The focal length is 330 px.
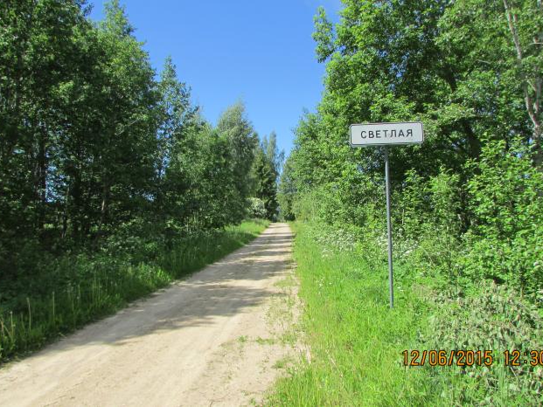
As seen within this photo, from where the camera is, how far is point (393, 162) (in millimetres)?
11370

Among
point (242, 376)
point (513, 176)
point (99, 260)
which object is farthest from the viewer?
point (99, 260)

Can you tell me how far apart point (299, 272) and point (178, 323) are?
488cm

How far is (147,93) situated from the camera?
13852 millimetres

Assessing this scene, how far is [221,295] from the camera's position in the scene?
25.8 ft

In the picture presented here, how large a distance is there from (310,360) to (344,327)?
0.80 meters

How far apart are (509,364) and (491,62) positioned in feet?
33.5

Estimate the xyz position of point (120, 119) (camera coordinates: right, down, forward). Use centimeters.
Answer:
(-587, -328, 1283)

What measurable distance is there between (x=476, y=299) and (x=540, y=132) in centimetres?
861

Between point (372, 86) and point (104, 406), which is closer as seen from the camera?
point (104, 406)

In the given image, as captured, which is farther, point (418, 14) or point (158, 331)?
point (418, 14)

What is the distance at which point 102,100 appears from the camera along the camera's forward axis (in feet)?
39.2

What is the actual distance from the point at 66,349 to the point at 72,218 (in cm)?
933

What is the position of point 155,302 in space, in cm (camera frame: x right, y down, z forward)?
(-259, 221, 734)

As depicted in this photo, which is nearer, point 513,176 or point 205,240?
point 513,176

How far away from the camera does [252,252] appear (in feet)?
55.0

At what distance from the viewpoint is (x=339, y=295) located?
236 inches

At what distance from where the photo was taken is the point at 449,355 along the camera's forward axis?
297 centimetres

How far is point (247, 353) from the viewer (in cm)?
447

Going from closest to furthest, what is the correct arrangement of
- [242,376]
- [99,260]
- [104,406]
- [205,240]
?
[104,406] → [242,376] → [99,260] → [205,240]

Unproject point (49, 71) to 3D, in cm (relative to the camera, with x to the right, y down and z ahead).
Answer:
(-680, -406, 1019)

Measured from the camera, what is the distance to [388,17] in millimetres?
11074

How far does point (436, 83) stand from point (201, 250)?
11350mm
